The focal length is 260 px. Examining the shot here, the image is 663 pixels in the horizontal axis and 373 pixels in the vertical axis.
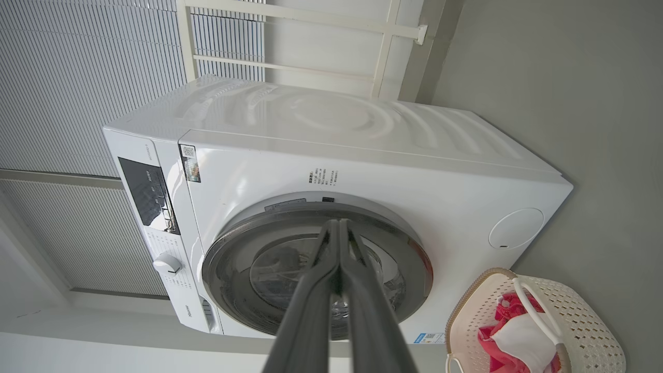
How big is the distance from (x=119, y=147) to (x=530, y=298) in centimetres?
67.7

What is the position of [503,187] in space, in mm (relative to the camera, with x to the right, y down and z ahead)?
(281, 2, 403)

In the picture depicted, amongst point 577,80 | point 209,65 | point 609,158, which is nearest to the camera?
point 609,158

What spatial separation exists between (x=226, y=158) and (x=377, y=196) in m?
0.243

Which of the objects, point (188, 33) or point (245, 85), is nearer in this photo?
point (245, 85)

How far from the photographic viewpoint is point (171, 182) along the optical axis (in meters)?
0.419

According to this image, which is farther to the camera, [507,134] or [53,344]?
[53,344]

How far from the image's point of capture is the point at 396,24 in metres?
0.946

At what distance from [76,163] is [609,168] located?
2.081 m

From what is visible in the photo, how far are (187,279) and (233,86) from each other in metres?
0.466

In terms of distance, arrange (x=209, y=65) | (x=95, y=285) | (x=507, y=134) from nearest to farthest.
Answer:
(x=507, y=134) → (x=209, y=65) → (x=95, y=285)

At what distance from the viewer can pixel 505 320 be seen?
1.493 feet

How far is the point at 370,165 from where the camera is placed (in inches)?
15.09

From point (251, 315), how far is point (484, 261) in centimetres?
50.1

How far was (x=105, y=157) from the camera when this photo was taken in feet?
4.393

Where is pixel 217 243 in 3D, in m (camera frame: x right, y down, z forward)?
(-0.189, 0.098, 0.432)

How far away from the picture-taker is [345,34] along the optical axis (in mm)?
1003

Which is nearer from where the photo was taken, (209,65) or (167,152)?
(167,152)

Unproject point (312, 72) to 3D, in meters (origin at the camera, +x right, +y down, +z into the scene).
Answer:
(-0.066, -0.475, 1.061)

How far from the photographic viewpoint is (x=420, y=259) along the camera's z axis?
439 mm

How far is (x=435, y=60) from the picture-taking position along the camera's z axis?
36.33 inches

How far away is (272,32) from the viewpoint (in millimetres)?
1005

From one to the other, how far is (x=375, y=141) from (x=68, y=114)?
5.201ft
